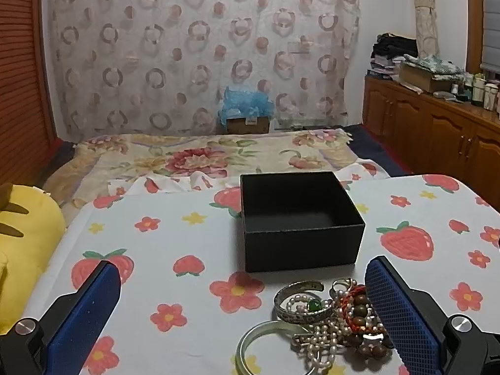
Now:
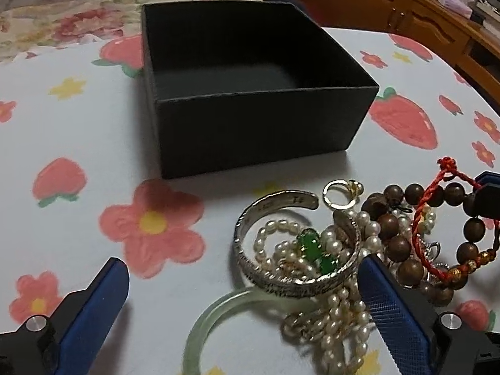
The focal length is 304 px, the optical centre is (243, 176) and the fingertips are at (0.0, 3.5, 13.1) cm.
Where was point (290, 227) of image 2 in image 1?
[307, 299]
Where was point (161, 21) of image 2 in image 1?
[253, 186]
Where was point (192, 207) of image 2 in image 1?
[259, 286]
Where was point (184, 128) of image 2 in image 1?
[258, 247]
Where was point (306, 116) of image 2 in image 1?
[322, 243]
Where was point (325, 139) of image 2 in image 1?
[337, 256]
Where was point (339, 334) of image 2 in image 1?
[319, 351]
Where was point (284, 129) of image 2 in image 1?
[311, 250]
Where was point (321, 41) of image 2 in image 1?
[342, 198]
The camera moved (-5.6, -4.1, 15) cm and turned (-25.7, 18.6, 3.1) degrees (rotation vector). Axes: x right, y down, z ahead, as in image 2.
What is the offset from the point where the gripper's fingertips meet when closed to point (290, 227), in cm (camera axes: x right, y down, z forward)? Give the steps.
Match in image 1: (307, 299)
Lens distortion: too large to triangulate
Estimated depth: about 16.0 cm
Right of the camera = (x - centre x) * depth / focal length = (290 - 243) * 16.0 / 304 = 2.5 cm
Down from the camera = (y - centre y) * depth / focal length = (227 - 176) * 16.0 / 304 = 2.7 cm
Offset = (right, down, depth) - fingertips = (2.5, 2.7, 16.0) - (0.0, 3.5, 13.1) = (2.5, -0.8, 2.9) cm
Is that point where the fingertips would close? no
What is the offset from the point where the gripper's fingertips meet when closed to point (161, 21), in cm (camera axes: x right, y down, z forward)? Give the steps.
Match in image 1: (253, 186)
Lens distortion: too large to triangulate
Estimated depth: about 20.4 cm
Right of the camera: about -6.3 cm
Down from the camera: about -11.8 cm
Offset = (right, down, depth) - fingertips = (-6.3, -11.8, 20.4) - (0.0, 3.5, 13.1) = (-6.3, -15.3, 7.3) cm
Is that point where the fingertips would close? no
